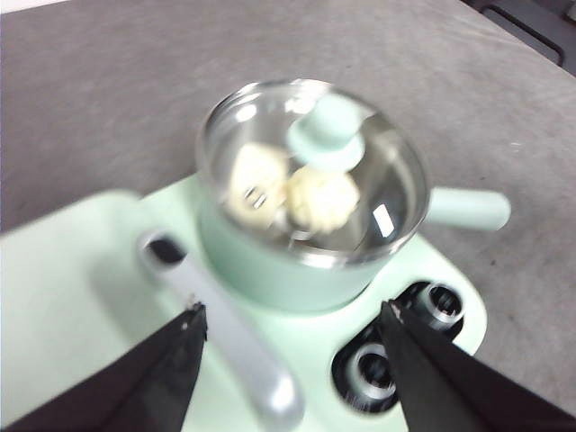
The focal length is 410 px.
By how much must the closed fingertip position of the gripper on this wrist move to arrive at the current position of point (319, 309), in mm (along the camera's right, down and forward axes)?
(17, 38, 175)

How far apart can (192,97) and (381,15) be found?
39.3 centimetres

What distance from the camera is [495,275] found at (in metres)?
0.436

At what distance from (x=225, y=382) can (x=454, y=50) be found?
0.657 meters

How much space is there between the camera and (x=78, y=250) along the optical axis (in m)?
0.263

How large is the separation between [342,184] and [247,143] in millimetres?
75

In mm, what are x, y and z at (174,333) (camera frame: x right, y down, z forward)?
(-30, 29, 101)

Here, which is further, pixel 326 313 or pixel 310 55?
pixel 310 55

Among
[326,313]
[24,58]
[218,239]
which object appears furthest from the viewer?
[24,58]

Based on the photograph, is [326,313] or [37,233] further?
[326,313]

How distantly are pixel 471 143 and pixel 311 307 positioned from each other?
384mm

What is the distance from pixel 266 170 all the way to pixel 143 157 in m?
0.196

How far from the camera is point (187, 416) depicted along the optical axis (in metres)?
0.222

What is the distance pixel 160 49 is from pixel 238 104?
0.310 m

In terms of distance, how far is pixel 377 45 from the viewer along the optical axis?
25.31 inches

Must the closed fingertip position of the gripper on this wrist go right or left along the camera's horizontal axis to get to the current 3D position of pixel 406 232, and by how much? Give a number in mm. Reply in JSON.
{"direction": "right", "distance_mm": 69}

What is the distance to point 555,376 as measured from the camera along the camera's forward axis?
38.3cm

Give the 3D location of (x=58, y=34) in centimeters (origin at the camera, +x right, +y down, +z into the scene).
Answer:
(-29.0, -22.4, 50.3)

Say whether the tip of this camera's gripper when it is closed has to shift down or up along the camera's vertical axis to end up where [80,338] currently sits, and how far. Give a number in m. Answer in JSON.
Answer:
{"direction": "down", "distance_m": 0.040}

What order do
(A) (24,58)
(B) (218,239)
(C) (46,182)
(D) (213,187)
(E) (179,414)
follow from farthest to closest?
(A) (24,58)
(C) (46,182)
(B) (218,239)
(D) (213,187)
(E) (179,414)

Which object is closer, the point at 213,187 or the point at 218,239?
the point at 213,187

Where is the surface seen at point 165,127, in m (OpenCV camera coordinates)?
(-0.144, -0.099, 0.454)

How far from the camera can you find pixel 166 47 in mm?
531

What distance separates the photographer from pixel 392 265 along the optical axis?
1.140ft

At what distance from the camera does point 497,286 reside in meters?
0.429

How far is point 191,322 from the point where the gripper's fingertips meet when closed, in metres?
0.033

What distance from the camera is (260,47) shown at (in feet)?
1.888
